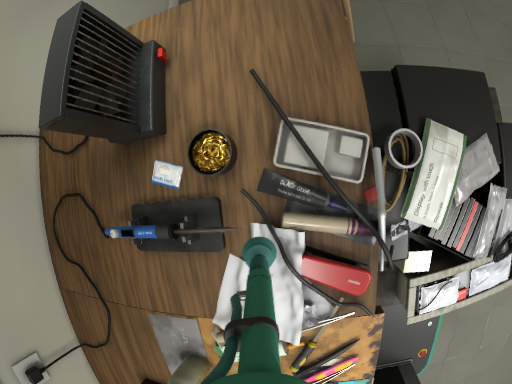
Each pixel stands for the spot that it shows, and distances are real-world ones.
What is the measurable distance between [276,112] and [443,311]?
23.62 inches

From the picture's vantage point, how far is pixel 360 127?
0.926ft

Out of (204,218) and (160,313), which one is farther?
(160,313)

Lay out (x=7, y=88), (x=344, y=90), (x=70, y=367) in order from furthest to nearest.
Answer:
(x=70, y=367), (x=7, y=88), (x=344, y=90)

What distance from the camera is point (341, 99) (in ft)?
0.933

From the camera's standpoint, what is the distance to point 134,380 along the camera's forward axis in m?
0.404

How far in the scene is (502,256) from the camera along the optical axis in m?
0.321

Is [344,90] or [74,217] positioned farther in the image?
[74,217]

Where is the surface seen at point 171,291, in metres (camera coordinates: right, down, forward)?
(-0.137, 0.162, 0.353)

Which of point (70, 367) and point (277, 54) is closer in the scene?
point (277, 54)

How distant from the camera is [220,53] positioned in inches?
12.27

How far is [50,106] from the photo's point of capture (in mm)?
171

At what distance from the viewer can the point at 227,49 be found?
309 mm

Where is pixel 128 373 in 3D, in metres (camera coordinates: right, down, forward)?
(-0.305, 0.434, 0.405)

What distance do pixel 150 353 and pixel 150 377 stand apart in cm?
9.0

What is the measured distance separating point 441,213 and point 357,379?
0.334 meters

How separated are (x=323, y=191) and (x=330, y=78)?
0.150 meters

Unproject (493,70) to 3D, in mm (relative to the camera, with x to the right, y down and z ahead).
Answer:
(1352, -692, 763)

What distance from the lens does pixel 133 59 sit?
0.298 m

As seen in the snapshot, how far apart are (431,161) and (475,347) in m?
1.624

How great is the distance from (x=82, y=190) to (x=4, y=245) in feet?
0.814

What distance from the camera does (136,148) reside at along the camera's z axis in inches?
13.72

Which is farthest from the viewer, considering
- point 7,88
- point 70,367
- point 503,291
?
point 503,291
